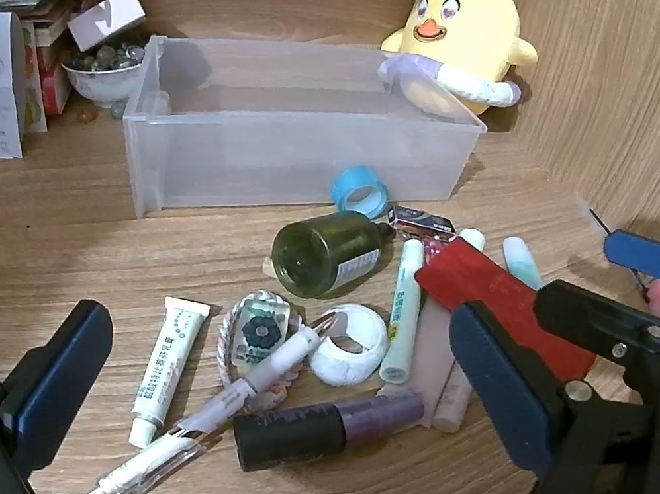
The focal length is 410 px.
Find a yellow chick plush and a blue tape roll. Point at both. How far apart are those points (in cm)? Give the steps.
Yellow chick plush: at (463, 21), depth ≈ 38.0 cm
Blue tape roll: at (356, 192), depth ≈ 28.5 cm
Gap across the image ≈ 23.1 cm
Depth gap = 38.0 - 28.5 = 9.5 cm
Straight-line distance = √(gap across the image² + depth gap²) = √(23.1² + 9.5²) = 25.0 cm
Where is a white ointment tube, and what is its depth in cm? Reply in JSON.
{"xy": [183, 320], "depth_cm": 19.8}
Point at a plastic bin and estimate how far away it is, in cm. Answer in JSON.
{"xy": [224, 123], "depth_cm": 23.5}
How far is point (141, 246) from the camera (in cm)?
24.4
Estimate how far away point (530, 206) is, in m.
0.333
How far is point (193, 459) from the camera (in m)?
0.145
